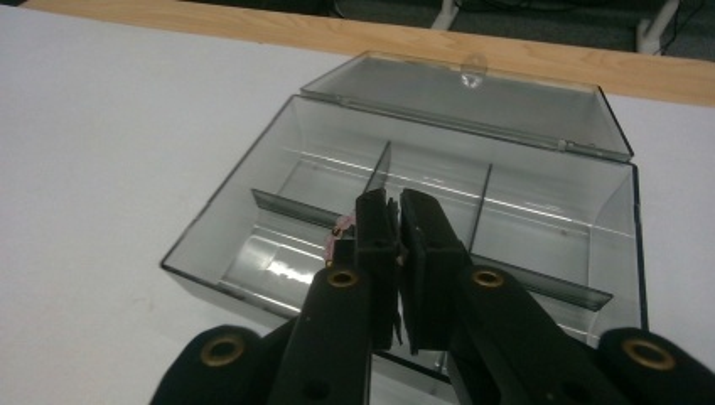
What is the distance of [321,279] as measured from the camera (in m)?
0.07

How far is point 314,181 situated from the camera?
0.24 metres

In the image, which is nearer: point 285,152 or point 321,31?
point 285,152

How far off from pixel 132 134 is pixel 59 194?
6.4 centimetres

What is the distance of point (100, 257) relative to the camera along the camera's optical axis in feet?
0.70

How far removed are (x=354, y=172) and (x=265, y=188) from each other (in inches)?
2.29

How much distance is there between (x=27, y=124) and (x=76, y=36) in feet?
0.46

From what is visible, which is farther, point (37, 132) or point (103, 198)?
point (37, 132)

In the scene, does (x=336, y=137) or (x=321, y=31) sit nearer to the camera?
(x=336, y=137)

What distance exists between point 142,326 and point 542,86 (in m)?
0.31

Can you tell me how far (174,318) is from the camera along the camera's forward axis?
18.9 cm

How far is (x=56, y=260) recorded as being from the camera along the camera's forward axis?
21.4 cm

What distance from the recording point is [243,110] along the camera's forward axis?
287 mm

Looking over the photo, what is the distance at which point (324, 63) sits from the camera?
32.0 centimetres

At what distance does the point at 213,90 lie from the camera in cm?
30.6

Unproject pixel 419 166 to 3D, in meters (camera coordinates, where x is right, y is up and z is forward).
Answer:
(0.039, 0.023, 0.231)

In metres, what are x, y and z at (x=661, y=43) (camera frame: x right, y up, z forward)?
(1.090, 0.569, 1.302)
